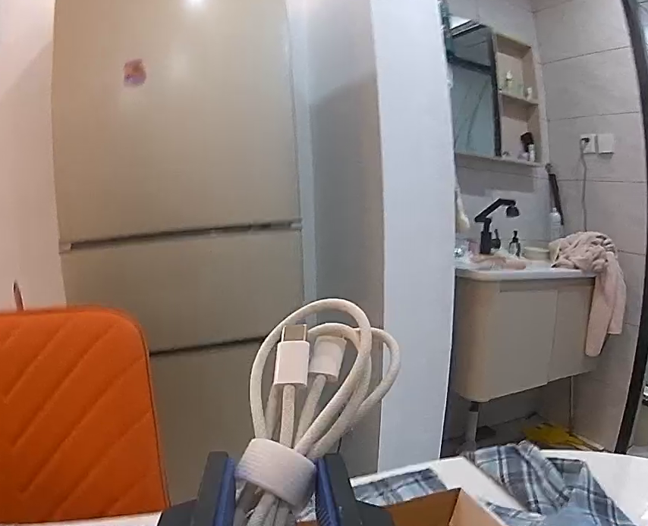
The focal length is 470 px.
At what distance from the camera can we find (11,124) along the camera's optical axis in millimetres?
1166

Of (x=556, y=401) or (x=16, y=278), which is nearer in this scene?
(x=16, y=278)

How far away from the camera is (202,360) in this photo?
3.159 feet

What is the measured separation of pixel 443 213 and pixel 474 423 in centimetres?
102.9

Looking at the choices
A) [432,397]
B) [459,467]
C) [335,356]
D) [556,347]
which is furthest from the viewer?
[556,347]

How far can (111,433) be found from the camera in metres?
0.403

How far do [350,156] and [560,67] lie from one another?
1.362m

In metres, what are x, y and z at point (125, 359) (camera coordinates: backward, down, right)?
(-0.424, 0.092, -0.196)

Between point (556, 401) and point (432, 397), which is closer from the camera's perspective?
point (432, 397)

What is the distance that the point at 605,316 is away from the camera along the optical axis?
155.2cm

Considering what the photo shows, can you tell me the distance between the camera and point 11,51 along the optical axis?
1136 millimetres

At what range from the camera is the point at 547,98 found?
1.997 m

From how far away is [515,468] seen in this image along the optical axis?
0.415 meters

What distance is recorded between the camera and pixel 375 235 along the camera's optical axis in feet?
4.091

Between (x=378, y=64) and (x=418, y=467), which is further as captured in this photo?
(x=378, y=64)

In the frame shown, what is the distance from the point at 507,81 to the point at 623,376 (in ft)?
4.435

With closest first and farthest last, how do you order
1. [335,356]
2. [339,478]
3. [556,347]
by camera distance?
[339,478], [335,356], [556,347]

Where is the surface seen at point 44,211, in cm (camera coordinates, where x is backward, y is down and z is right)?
(-123.3, -19.0, -83.5)

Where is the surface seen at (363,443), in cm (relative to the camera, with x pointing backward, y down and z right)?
(-134.1, 54.4, 13.0)

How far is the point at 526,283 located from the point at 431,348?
0.414 meters

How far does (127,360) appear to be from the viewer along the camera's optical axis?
0.425 meters

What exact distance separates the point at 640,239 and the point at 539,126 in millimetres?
680

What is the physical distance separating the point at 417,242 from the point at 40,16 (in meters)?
1.375
